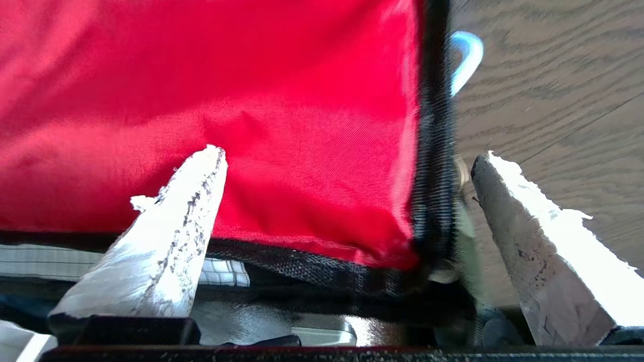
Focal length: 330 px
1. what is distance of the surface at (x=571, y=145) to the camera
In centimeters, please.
23.5
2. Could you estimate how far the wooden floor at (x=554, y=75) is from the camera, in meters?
0.199
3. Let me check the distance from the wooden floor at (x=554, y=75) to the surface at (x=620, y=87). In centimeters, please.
4.1
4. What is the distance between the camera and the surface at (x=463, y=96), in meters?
0.221
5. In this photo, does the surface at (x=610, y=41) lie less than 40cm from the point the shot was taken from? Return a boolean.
True
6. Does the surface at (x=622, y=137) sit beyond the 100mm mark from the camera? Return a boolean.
True
